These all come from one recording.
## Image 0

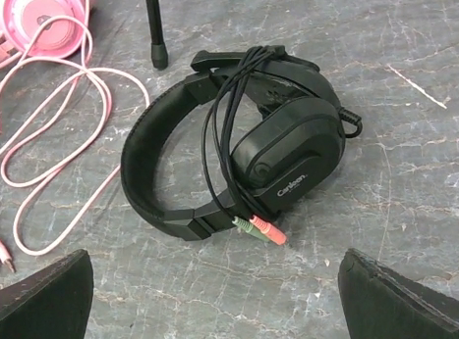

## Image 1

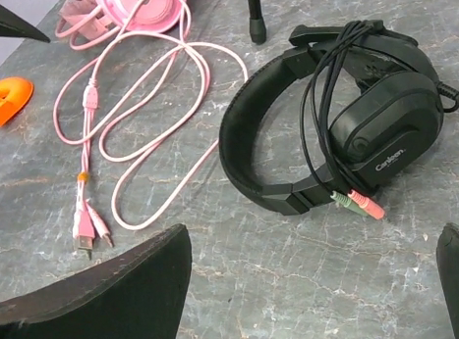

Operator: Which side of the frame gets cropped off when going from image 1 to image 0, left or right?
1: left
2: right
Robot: 1: left
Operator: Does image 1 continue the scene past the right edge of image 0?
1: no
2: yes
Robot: 1: no
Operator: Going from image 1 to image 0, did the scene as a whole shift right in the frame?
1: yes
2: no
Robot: 2: no
